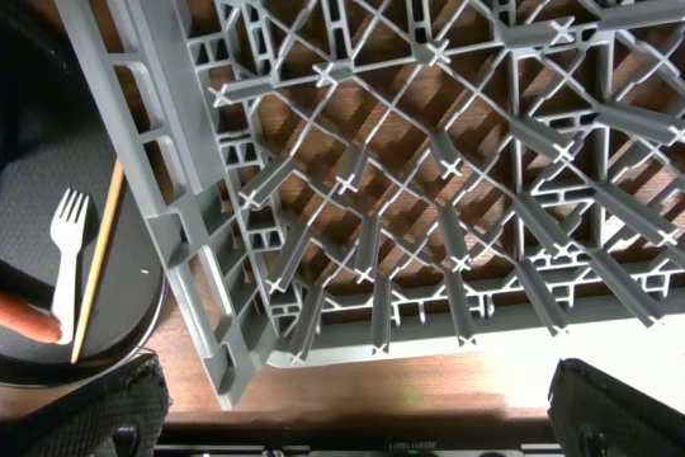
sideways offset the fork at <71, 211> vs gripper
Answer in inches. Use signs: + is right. -9.1
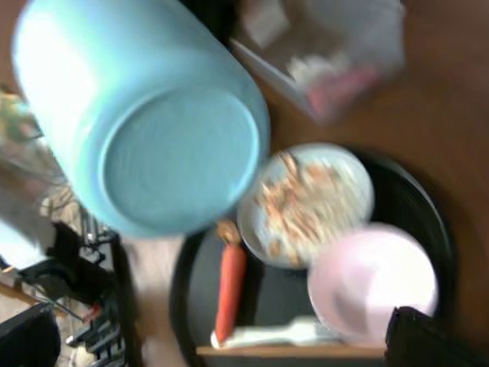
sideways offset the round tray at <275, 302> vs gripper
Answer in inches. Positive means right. 2.5
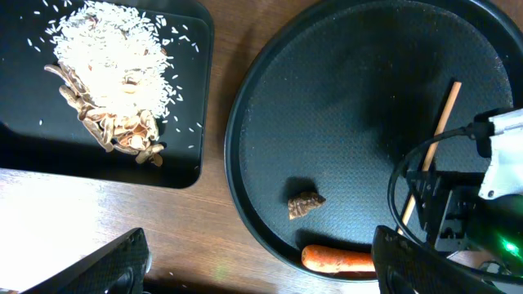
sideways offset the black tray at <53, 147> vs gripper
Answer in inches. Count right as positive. -9.6
